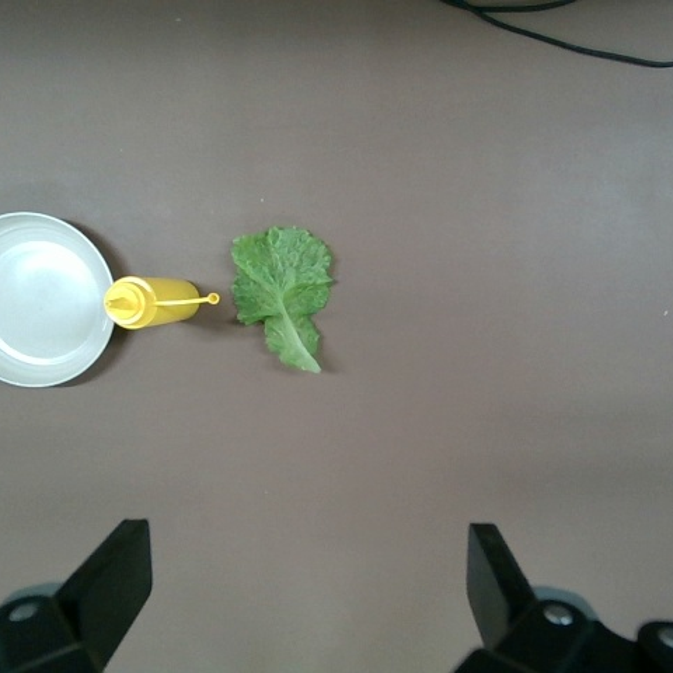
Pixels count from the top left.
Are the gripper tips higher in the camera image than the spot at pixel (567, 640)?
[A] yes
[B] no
[A] yes

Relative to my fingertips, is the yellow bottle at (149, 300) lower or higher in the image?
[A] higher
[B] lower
[A] higher

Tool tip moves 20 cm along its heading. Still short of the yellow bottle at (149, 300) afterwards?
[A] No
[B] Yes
[B] Yes

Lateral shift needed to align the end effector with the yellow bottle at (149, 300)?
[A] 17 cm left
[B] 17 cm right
[A] 17 cm left

